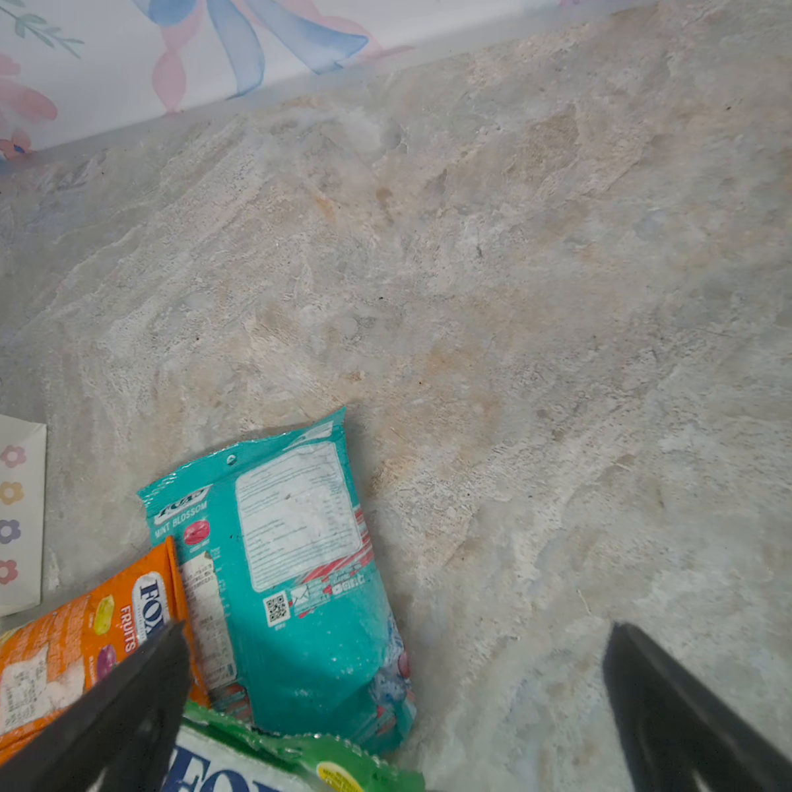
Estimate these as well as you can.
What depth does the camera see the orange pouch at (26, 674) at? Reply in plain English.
Approximately 8.9 inches.
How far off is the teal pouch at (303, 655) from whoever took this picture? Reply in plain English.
That's 8.2 inches.
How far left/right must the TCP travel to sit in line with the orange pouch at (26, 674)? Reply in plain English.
That's 7.6 inches to the left.
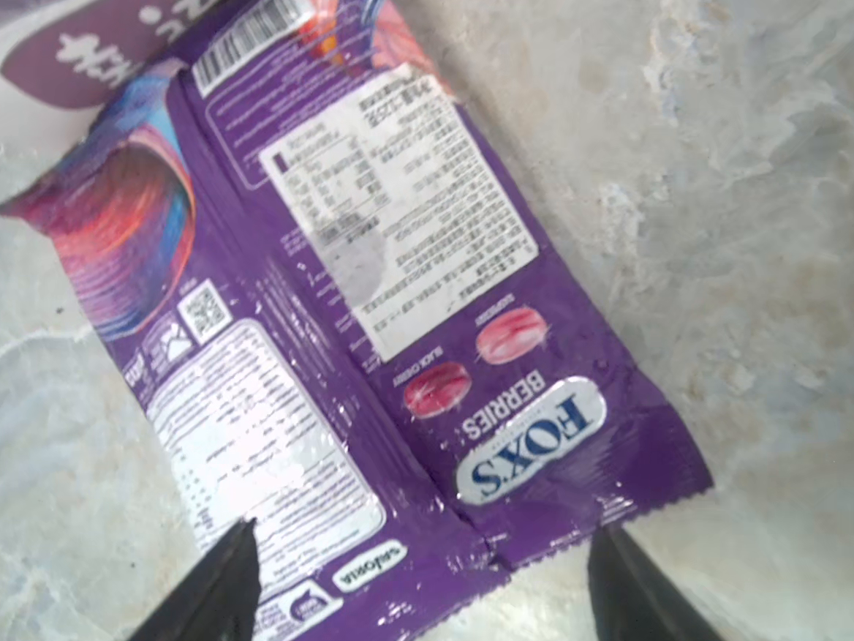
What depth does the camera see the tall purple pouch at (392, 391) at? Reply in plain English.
Approximately 5.1 inches.
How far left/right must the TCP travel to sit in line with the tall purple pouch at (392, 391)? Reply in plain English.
That's 0.5 inches to the left.
